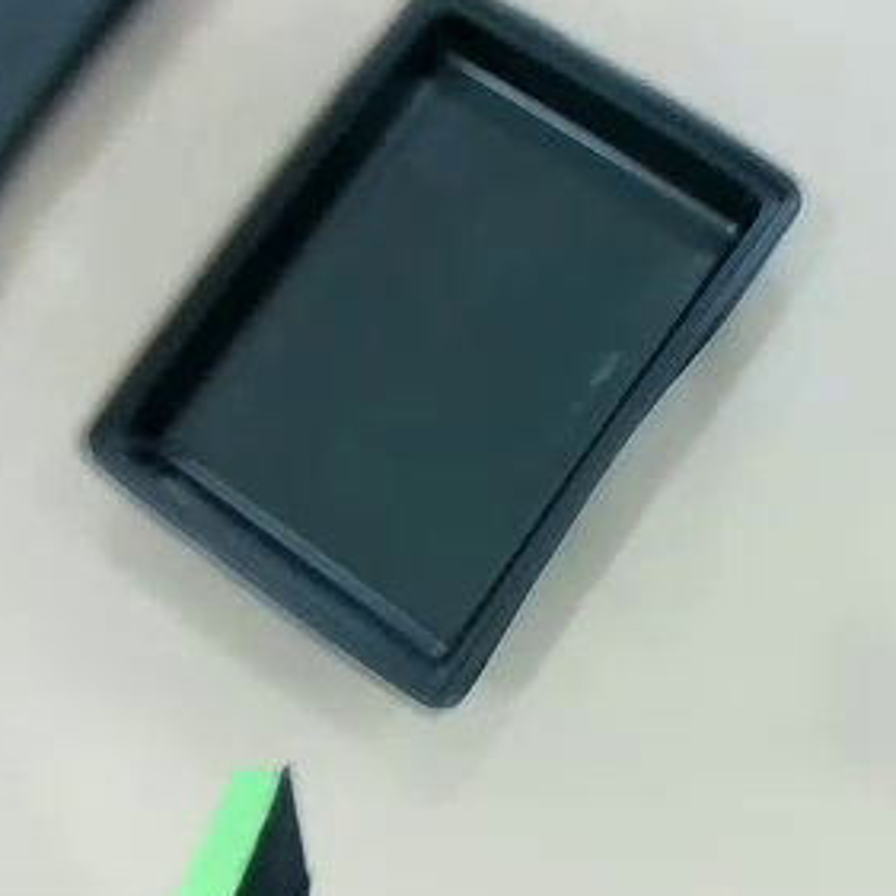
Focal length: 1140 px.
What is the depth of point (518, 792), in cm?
33.6
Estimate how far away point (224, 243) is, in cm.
32.5
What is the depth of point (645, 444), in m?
0.349
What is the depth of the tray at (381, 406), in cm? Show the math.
Physical size ~ 18.6 cm
Edges: (261, 585), (617, 71)
Apparent size = sqrt((617 - 261)**2 + (585 - 71)**2) = 625 px
Depth = focal length * physical size / apparent size = 1140 * 18.6 / 625 = 33.9 cm
